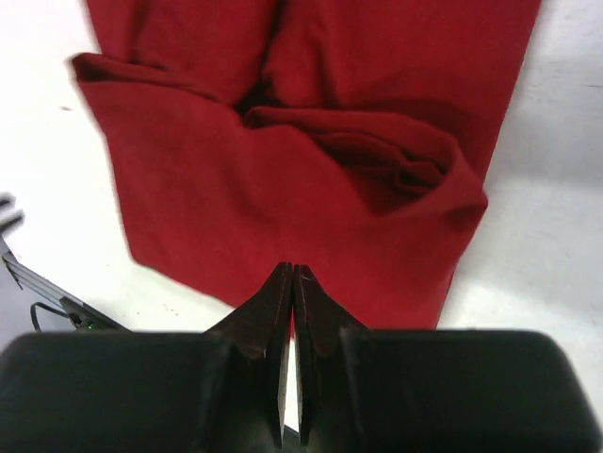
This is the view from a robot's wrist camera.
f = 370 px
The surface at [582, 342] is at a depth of 18.4 cm.
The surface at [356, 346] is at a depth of 3.5 cm.
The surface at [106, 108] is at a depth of 22.8 cm.
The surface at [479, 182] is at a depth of 15.3 cm.
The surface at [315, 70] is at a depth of 17.5 cm.
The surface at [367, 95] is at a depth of 17.0 cm.
